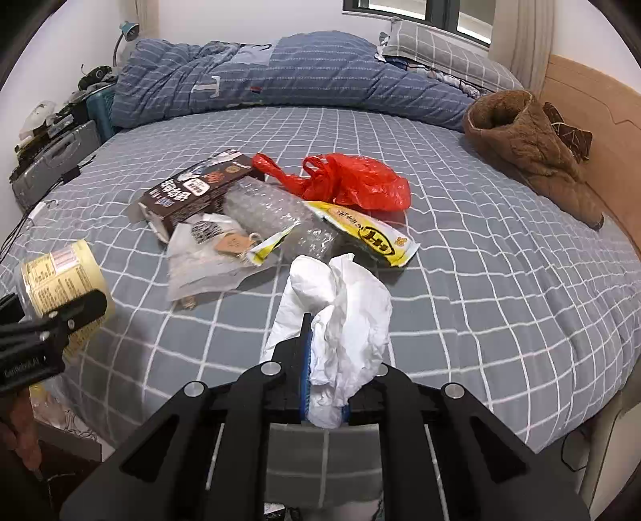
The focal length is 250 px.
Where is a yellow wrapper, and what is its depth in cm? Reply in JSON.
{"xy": [369, 235], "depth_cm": 23.6}
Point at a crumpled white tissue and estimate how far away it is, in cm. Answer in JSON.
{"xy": [341, 305], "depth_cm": 9.2}
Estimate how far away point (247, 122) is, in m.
0.623
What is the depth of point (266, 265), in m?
0.237
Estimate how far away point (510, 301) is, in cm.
22.5
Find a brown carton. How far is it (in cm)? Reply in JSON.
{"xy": [196, 192], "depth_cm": 25.0}
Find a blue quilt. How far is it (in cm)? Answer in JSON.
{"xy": [281, 76], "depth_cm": 64.7}
